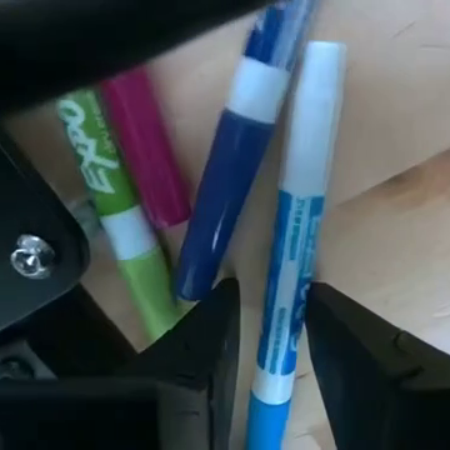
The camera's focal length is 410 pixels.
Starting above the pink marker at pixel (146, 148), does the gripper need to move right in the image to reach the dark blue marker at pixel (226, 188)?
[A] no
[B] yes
[B] yes

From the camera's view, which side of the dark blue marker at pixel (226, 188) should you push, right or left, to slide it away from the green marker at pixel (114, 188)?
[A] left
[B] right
[A] left

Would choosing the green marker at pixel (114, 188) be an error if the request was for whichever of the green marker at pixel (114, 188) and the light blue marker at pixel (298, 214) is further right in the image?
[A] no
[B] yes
[B] yes

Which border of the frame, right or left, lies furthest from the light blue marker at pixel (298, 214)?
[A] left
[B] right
[A] left

